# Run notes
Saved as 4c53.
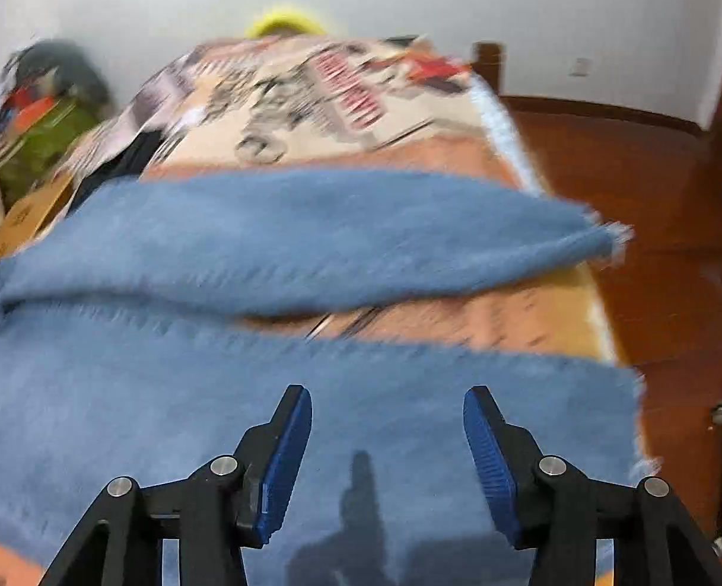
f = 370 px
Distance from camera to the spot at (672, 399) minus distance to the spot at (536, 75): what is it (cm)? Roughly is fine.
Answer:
Approximately -60 centimeters
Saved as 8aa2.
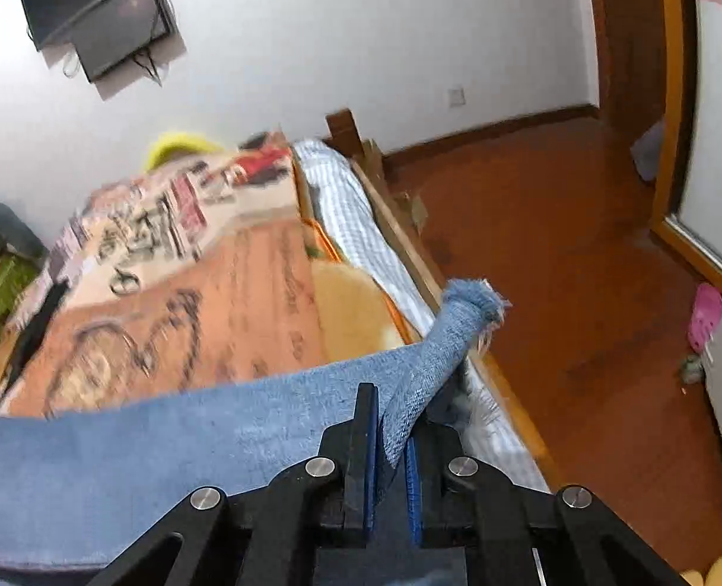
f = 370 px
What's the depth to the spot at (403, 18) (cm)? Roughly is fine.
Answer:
Approximately 121 centimeters
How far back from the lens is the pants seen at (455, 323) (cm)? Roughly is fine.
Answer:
Approximately 13 centimeters
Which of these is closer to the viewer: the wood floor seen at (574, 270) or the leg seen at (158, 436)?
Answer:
The leg
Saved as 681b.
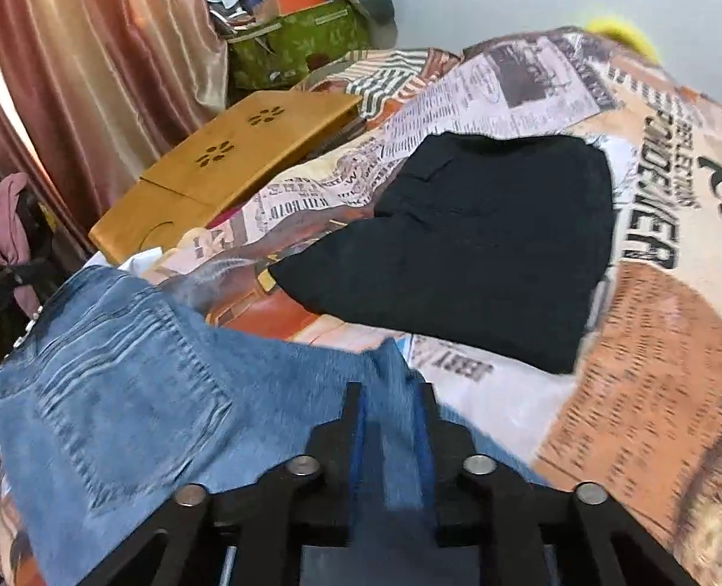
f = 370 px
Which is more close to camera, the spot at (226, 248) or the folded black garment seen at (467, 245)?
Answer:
The folded black garment seen at (467, 245)
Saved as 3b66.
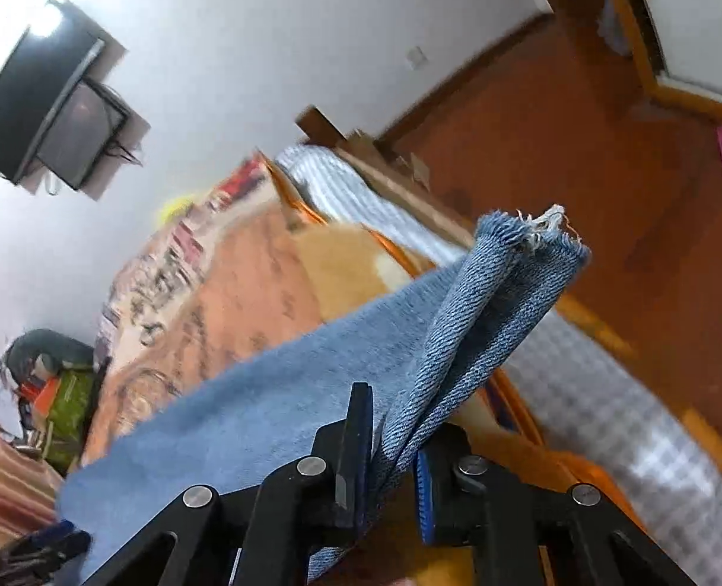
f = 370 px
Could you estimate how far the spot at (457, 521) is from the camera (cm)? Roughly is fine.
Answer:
Approximately 6 centimeters
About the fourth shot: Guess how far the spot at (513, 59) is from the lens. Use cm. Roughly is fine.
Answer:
Approximately 143 centimeters
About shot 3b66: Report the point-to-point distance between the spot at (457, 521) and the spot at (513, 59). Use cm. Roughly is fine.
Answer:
Approximately 197 centimeters
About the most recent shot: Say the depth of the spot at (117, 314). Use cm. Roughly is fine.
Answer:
Approximately 73 centimeters
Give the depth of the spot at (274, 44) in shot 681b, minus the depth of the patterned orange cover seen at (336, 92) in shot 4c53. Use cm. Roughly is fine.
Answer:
68 centimeters
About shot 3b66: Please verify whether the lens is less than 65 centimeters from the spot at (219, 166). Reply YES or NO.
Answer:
NO
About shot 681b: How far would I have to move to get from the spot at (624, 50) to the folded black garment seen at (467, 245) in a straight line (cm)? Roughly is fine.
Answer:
Approximately 49 centimeters
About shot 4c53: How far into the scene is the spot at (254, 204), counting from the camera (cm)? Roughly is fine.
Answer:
Approximately 28 centimeters
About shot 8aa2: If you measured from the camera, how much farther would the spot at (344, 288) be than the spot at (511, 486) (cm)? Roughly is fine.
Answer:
Approximately 28 centimeters
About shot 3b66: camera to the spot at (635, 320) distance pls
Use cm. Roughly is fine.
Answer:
Approximately 60 centimeters
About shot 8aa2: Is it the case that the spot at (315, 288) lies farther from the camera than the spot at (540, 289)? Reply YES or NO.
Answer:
NO
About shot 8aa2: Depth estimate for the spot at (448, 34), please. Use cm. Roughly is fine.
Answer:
Approximately 129 centimeters
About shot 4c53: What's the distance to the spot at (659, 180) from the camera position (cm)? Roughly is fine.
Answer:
Approximately 107 centimeters
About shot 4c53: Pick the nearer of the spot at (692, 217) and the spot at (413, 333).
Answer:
The spot at (413, 333)
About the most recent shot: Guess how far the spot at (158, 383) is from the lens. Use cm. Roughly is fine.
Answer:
Approximately 38 centimeters
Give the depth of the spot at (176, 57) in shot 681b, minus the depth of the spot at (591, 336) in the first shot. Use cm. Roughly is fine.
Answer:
90 centimeters
